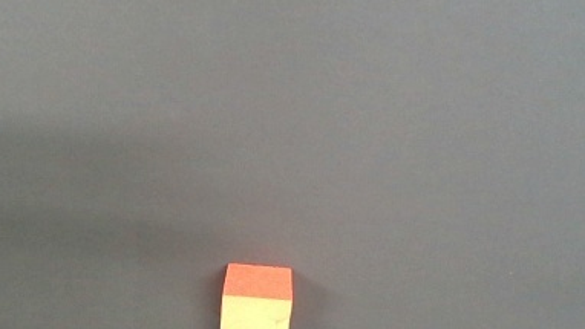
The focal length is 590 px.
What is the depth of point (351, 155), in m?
0.524
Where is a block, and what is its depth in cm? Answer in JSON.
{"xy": [256, 294], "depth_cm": 51.4}
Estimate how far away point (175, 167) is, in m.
0.535
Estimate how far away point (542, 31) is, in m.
0.483
